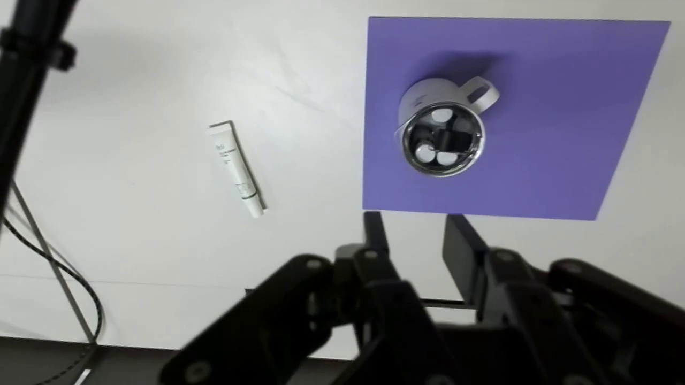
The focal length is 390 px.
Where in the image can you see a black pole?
(27, 75)

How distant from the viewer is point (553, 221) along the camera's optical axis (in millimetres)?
561

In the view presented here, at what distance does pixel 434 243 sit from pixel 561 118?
0.793 feet

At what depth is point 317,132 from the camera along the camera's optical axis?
0.521 meters

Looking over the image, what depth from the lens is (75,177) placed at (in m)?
0.589

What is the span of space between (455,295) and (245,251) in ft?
1.154

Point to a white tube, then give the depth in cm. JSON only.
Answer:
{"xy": [235, 170], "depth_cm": 54.1}

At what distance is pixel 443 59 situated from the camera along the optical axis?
0.460 m

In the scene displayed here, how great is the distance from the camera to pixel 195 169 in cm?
56.6

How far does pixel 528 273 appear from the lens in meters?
0.118

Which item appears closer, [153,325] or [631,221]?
[631,221]

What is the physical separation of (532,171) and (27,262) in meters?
0.837

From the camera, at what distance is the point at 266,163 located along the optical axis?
1.809 ft

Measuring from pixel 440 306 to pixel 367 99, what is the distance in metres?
0.378

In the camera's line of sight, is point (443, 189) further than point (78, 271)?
No

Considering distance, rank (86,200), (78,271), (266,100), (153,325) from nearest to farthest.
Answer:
(266,100) → (86,200) → (78,271) → (153,325)

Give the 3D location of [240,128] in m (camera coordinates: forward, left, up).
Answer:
(0.527, 0.140, 0.089)

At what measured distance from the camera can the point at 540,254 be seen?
0.593 meters

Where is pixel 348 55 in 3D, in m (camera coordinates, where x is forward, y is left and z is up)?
(0.467, -0.004, 0.166)
